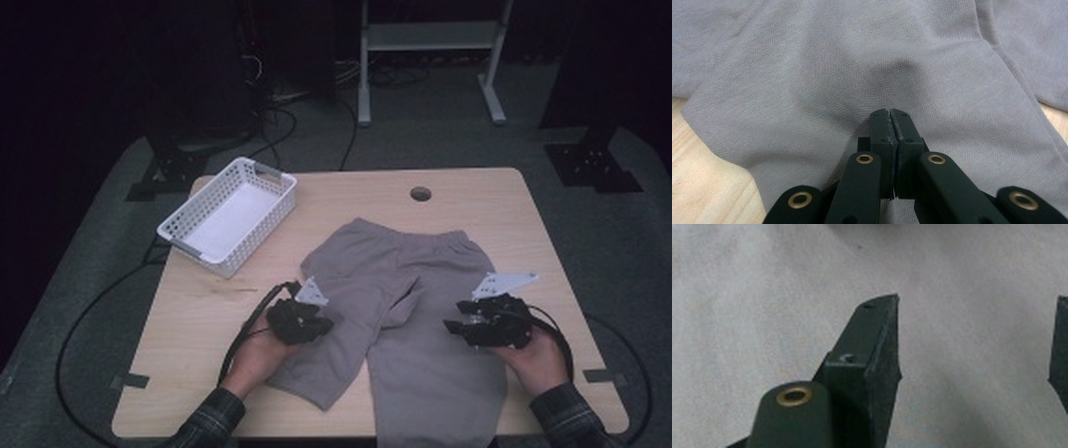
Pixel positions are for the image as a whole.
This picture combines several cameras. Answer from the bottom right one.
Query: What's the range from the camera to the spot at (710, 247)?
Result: 7.3 inches
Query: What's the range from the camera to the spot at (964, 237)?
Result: 6.6 inches
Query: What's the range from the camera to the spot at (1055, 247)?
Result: 6.2 inches
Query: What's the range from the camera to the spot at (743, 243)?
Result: 7.3 inches
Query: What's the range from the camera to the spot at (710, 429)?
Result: 6.1 inches
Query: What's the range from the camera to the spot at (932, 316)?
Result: 6.2 inches
